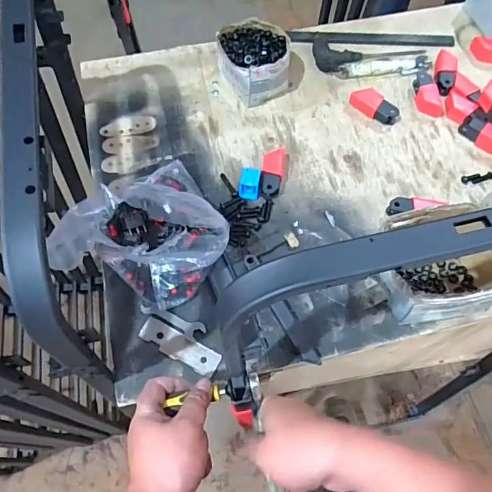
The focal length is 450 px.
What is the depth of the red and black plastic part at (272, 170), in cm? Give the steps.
Opposite edges: (275, 149), (272, 198)
Physical size ≈ 8.0 cm
Size in the image = √((275 - 272)² + (198 - 149)²) = 49 px
Distance from the camera = focal length × physical size / size in the image = 450 × 8.0 / 49 = 73.5 cm
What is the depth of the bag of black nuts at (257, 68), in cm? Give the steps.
Opposite edges: (252, 18), (252, 107)
Physical size ≈ 15.6 cm
Size in the image = 107 - 18 = 89 px
Distance from the camera = focal length × physical size / size in the image = 450 × 15.6 / 89 = 78.9 cm
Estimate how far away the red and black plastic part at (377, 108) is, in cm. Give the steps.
Opposite edges: (354, 91), (397, 122)
Physical size ≈ 9.2 cm
Size in the image = √((397 - 354)² + (122 - 91)²) = 53 px
Distance from the camera = focal length × physical size / size in the image = 450 × 9.2 / 53 = 78.1 cm
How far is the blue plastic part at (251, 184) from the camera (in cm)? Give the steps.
Opposite edges: (250, 167), (248, 200)
Physical size ≈ 5.2 cm
Size in the image = √((250 - 248)² + (200 - 167)²) = 33 px
Distance from the camera = focal length × physical size / size in the image = 450 × 5.2 / 33 = 70.9 cm
